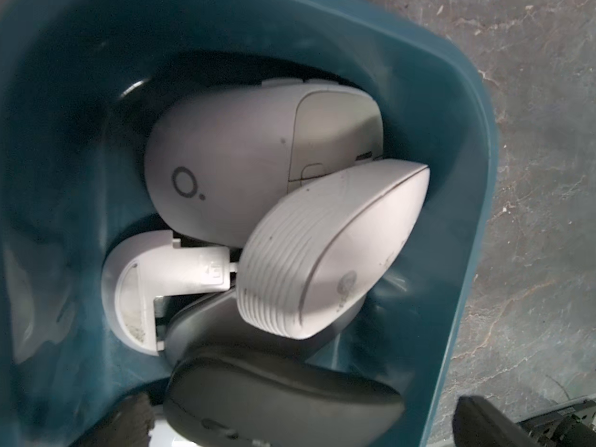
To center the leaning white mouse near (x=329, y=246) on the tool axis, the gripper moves 0.4 inches right and 1.5 inches up.
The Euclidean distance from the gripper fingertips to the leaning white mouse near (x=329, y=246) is 1.9 inches.
